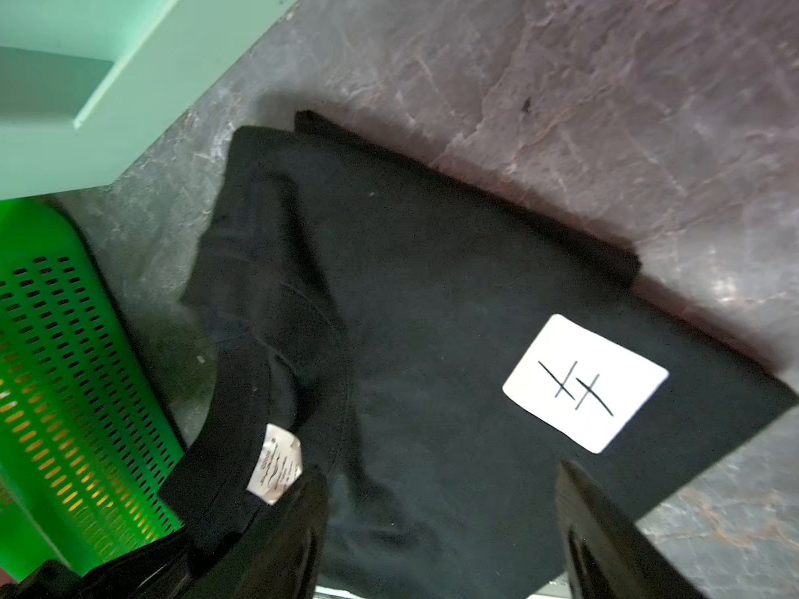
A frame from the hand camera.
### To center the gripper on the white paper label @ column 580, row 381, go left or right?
right

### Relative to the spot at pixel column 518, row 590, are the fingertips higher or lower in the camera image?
higher

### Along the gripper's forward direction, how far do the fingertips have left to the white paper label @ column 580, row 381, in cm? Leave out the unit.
5.1

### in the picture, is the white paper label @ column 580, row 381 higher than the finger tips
yes

